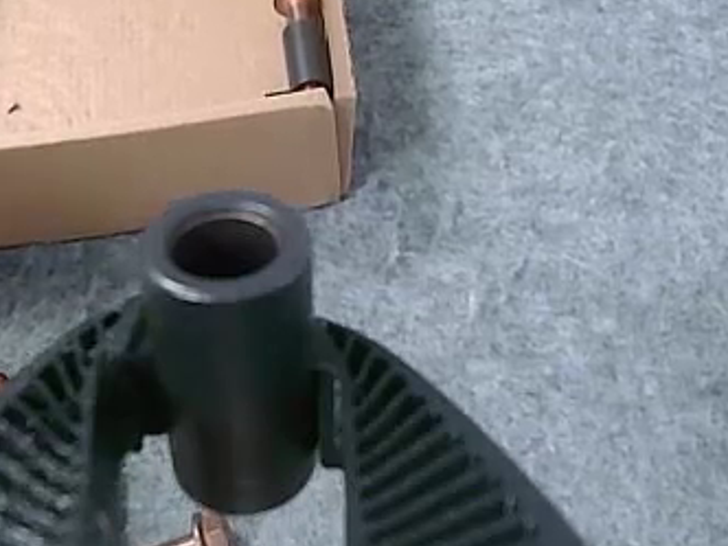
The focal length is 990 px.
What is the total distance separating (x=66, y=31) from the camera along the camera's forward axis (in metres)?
0.434

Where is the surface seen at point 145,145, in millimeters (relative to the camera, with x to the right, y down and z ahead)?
(-75, -43, 335)

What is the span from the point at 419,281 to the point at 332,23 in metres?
0.104

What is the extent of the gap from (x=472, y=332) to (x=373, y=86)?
0.386 ft

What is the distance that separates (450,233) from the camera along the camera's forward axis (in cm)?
37.9

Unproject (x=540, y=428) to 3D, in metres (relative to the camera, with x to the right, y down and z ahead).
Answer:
(0.058, 0.051, 0.343)

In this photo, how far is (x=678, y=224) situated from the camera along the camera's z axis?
1.234ft

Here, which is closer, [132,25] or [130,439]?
[130,439]

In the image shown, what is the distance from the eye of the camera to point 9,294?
0.377 metres

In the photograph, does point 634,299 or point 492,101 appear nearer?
point 634,299

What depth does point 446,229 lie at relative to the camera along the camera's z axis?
379 mm

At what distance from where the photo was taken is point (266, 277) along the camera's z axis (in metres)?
0.115

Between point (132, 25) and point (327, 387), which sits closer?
point (327, 387)

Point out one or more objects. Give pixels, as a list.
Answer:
- black sleeve (229, 283)

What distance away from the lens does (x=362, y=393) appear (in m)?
0.121

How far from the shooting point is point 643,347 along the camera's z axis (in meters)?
0.355

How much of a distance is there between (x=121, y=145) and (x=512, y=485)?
0.843ft

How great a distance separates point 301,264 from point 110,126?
0.754 feet
